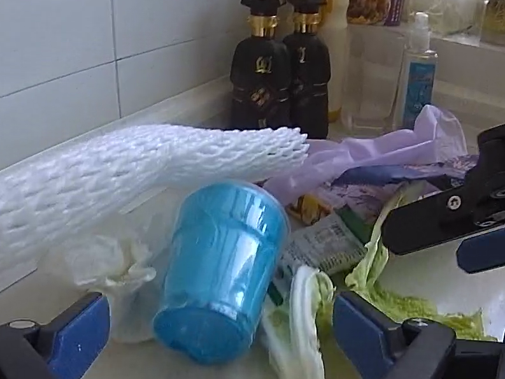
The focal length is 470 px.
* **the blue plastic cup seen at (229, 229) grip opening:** 2 inches
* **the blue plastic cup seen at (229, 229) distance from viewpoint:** 9 inches
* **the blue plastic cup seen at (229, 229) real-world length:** 4 inches
